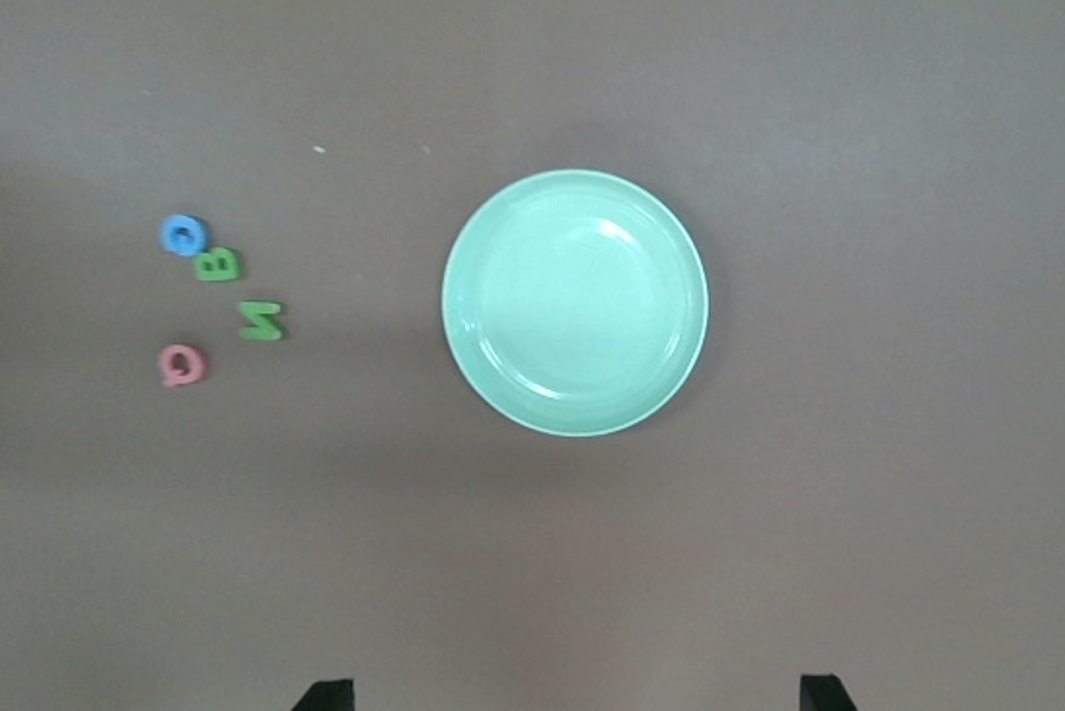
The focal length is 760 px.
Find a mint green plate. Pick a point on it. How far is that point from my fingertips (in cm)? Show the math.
Where the fingertips would meet: at (577, 690), depth ≈ 16.4 cm
Mint green plate: at (573, 291), depth ≈ 57.8 cm
Ahead = object depth - fingertip depth = 57.8 - 16.4 = 41.4 cm
Right of the fingertips ≈ -3.1 cm
Down from the fingertips ≈ -15.5 cm
Straight-line distance = sqrt(ahead^2 + right^2 + down^2) = sqrt(41.4^2 + (-3.1)^2 + (-15.5)^2) = 44.3 cm
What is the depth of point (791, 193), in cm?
56.0
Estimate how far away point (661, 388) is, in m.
0.58
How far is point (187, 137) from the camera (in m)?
0.56
